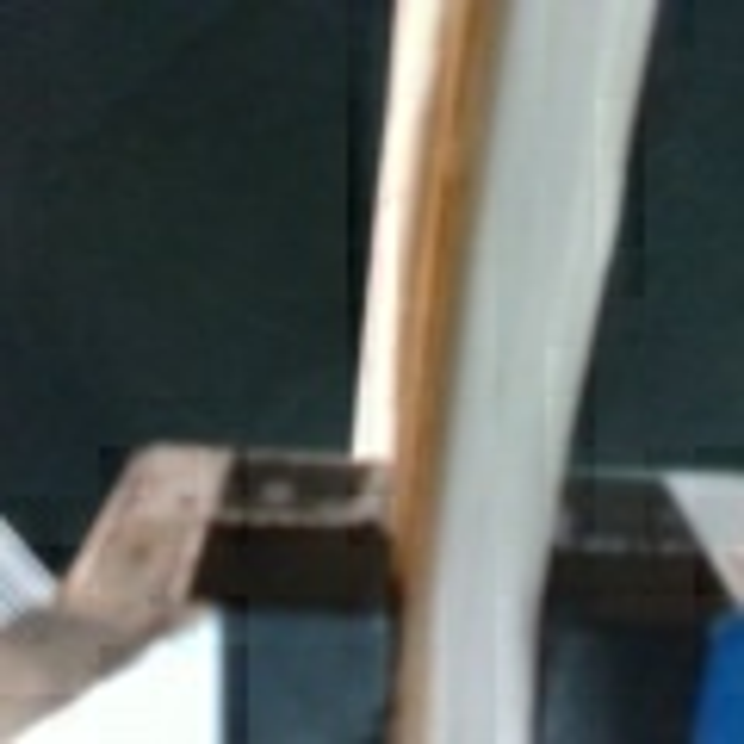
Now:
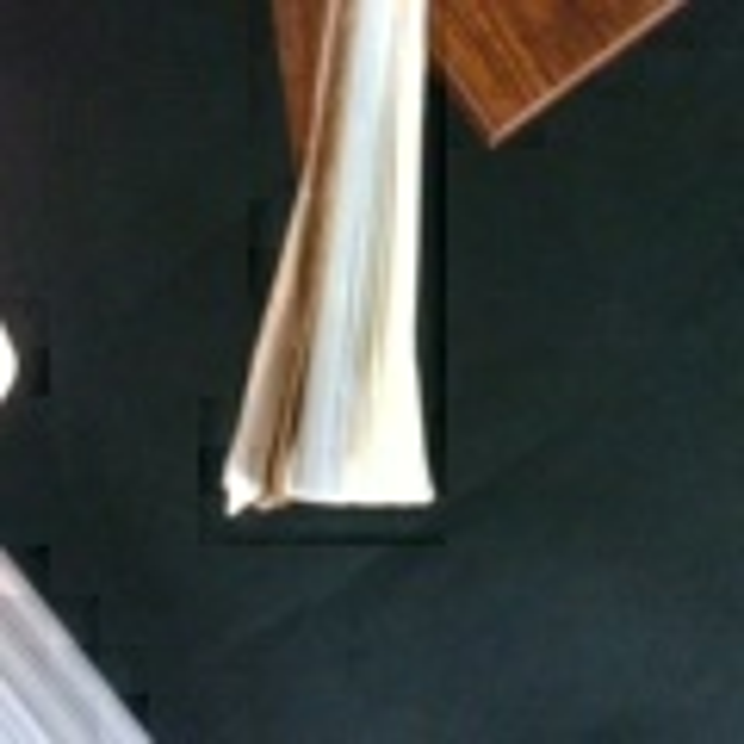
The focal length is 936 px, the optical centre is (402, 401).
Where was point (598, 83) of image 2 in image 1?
out of view
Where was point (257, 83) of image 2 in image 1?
out of view
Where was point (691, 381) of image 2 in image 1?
out of view
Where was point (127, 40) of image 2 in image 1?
out of view
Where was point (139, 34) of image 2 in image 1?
out of view
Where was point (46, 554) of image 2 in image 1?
out of view
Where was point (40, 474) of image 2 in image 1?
out of view
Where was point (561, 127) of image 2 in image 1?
out of view
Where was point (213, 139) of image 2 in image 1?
out of view
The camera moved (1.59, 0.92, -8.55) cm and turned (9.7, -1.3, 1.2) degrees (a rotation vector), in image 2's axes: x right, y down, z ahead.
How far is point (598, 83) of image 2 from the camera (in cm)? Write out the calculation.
Same point in image 1: out of view, so can't triangulate
Depth ~ 51.8 cm
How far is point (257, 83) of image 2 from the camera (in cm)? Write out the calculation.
Same point in image 1: out of view, so can't triangulate
Depth ~ 55.8 cm
